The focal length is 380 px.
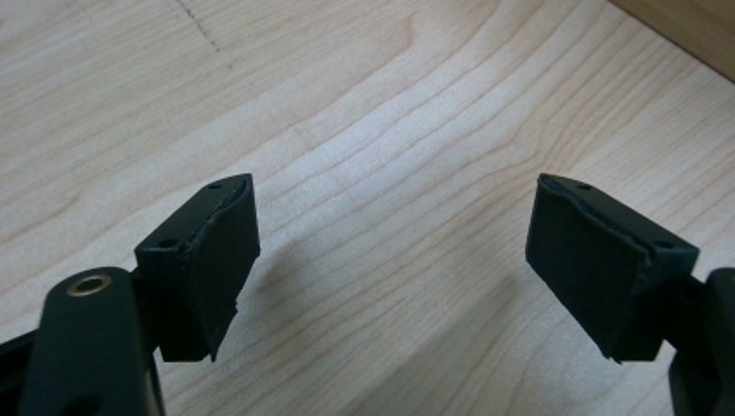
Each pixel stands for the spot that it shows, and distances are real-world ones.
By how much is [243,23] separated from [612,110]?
5.54 inches

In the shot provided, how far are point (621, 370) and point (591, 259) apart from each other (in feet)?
0.143

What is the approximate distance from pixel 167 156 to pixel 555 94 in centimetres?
13.4

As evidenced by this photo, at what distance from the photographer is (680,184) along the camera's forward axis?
0.390ft

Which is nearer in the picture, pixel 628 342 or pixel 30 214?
pixel 628 342

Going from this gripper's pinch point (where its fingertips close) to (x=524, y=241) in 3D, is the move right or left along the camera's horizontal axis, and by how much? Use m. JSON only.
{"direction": "right", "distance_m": 0.036}

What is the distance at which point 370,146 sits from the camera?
0.406ft

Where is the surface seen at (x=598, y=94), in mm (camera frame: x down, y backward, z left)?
(-41, -133, -83)

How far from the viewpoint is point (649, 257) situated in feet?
0.207

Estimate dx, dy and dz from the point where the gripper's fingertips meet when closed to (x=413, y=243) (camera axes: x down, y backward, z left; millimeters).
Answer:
(8, 1, -3)

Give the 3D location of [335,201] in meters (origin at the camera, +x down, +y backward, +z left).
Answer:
(-0.002, -0.115, 0.010)

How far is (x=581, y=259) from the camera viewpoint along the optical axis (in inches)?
3.08

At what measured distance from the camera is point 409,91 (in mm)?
133

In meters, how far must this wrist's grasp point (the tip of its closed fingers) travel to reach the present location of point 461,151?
0.032

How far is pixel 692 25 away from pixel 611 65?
0.097 feet

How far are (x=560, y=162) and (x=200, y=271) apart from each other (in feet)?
0.364

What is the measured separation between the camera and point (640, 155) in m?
0.123

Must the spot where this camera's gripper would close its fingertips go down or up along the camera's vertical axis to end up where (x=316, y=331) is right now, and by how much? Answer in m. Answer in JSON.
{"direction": "down", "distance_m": 0.031}

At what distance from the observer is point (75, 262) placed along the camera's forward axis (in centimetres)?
10.7

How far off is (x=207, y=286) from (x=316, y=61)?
98 millimetres

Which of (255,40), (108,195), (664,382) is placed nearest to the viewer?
(664,382)

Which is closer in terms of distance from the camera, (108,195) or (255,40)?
(108,195)

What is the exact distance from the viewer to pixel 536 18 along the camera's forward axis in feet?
0.488

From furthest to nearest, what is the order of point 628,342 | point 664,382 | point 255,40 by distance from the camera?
point 255,40 > point 664,382 > point 628,342

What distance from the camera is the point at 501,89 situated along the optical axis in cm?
13.4

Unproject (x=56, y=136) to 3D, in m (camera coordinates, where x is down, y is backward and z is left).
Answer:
(-0.024, -0.125, 0.104)

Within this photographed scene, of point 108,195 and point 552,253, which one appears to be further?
point 108,195
